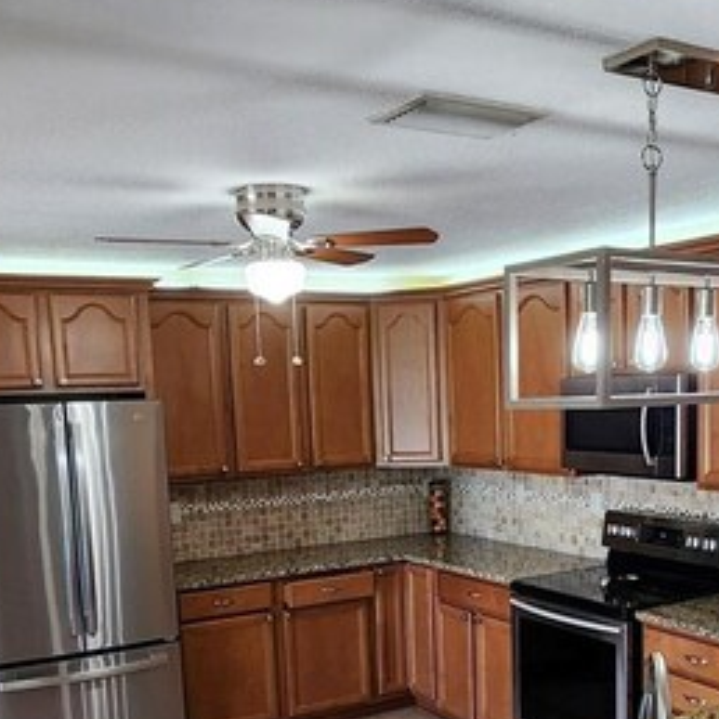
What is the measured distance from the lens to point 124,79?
222 cm

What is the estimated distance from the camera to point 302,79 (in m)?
2.21

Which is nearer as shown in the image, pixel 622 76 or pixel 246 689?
pixel 622 76

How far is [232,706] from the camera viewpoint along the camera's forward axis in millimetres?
4818

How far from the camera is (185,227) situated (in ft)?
13.1

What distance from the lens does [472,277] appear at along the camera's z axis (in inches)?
217

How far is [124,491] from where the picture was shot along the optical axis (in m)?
4.31

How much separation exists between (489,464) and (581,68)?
10.2 feet

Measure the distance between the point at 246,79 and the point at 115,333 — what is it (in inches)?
98.4

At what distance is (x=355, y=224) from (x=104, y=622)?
1.98 metres

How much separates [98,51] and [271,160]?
913 millimetres

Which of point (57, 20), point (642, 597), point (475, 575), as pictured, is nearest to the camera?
point (57, 20)

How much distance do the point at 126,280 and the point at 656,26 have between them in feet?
10.0

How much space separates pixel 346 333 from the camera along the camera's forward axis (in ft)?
18.0

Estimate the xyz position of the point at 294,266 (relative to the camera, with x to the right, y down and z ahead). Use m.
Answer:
(-0.19, -0.26, 3.09)

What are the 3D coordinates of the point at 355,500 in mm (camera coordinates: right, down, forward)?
(-18, 842, 5785)

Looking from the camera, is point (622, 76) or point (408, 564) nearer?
point (622, 76)

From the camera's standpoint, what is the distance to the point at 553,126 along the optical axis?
2578 millimetres

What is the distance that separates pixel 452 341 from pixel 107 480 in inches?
76.3

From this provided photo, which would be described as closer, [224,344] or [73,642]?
[73,642]

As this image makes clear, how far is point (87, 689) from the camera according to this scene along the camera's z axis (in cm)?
421

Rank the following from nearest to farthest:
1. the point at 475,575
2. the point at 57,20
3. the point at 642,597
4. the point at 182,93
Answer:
the point at 57,20
the point at 182,93
the point at 642,597
the point at 475,575

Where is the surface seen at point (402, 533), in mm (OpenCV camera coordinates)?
(266, 1069, 5929)
